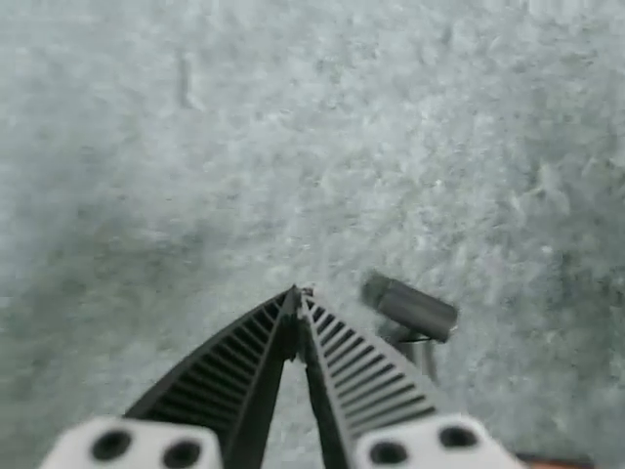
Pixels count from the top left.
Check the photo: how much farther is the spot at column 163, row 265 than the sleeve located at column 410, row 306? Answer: 3.1 centimetres
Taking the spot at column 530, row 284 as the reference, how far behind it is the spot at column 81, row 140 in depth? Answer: 4.5 centimetres
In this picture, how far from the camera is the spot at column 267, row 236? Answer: 22.6 centimetres
